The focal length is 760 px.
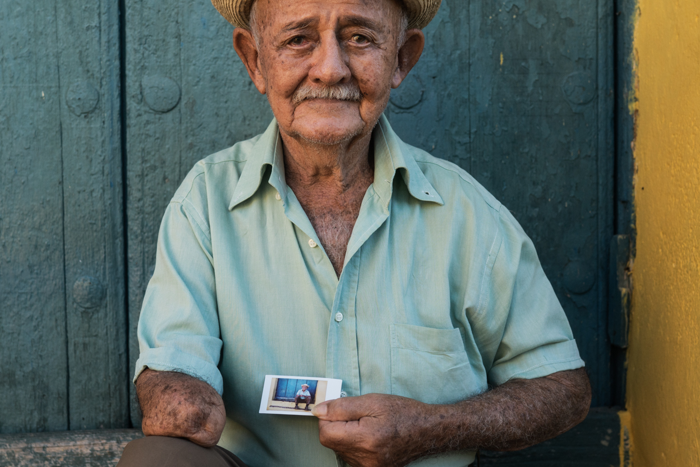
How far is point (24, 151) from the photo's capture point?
2000 mm

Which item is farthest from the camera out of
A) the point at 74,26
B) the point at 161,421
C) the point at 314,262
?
the point at 74,26

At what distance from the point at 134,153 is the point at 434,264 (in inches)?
35.9

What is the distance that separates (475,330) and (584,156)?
763 mm

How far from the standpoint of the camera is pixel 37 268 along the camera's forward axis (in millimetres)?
2039

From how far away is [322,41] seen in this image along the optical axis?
157 centimetres

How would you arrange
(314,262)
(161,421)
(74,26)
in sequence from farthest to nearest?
(74,26), (314,262), (161,421)

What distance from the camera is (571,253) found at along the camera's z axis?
220 cm

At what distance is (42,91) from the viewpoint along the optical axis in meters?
2.00

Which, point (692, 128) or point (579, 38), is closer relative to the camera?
point (692, 128)

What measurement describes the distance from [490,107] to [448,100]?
0.12 metres

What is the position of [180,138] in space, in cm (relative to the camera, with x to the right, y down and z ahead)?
(-47, -26, 206)

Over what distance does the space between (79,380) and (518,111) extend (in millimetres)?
1439

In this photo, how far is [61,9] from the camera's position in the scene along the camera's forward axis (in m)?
1.98

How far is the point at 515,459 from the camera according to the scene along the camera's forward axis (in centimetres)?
218

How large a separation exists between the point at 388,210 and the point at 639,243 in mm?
827

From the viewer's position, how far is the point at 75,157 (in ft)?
6.62

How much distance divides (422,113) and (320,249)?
687 millimetres

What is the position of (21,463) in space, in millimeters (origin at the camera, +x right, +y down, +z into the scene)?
(-899, 630, 2011)

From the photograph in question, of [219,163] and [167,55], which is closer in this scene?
[219,163]

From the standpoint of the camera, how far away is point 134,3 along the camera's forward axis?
201cm

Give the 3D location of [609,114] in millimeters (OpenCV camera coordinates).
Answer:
(715, -332, 2191)
